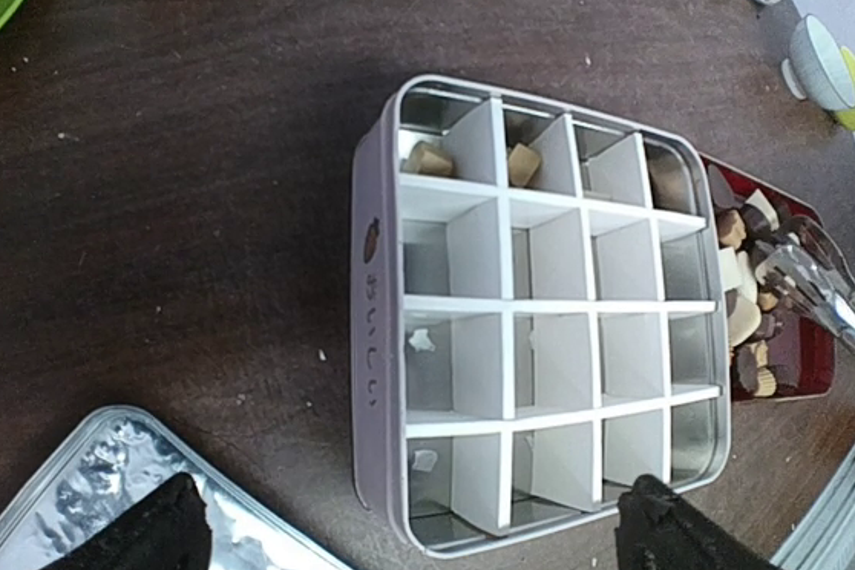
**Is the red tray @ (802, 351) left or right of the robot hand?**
Right

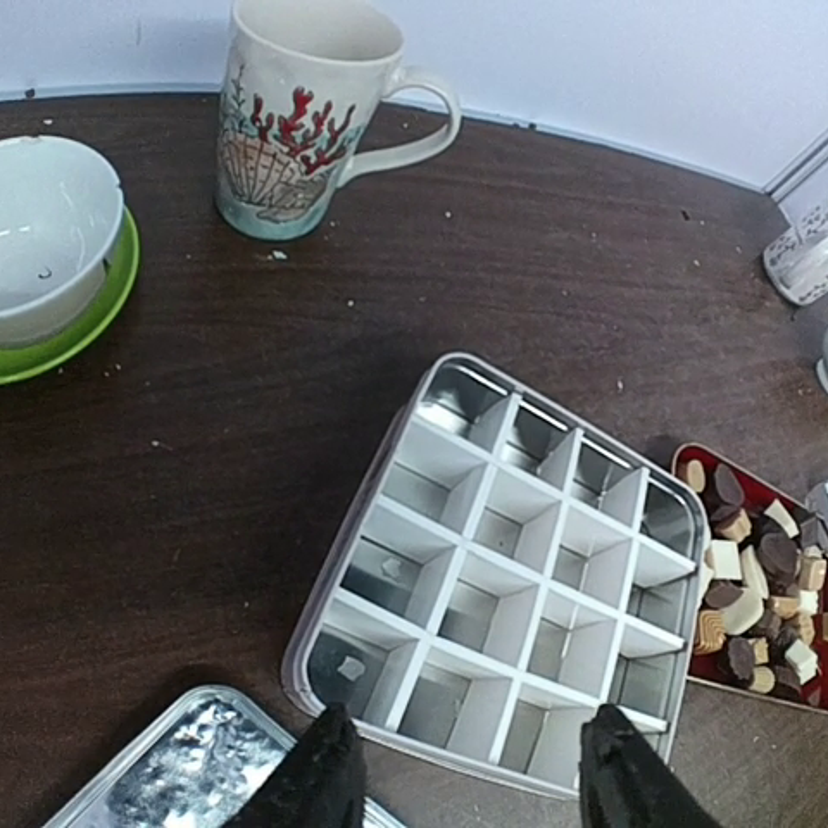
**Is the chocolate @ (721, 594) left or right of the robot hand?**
Right

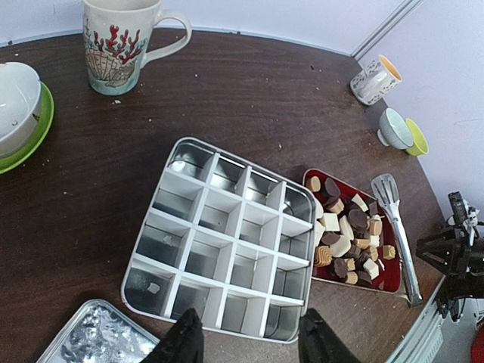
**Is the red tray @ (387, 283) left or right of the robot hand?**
Right

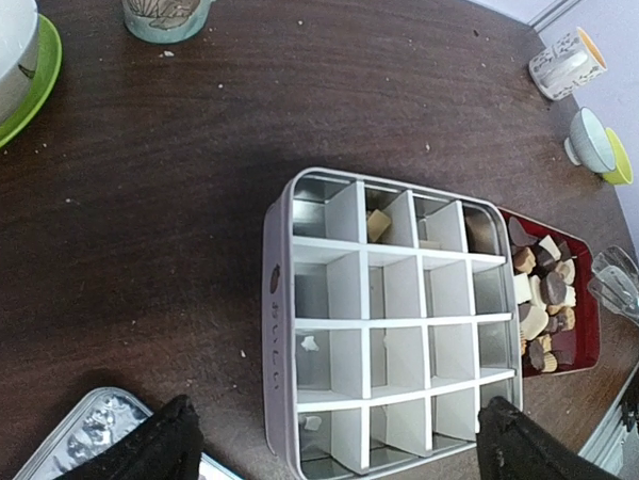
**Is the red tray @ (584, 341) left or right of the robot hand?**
Right

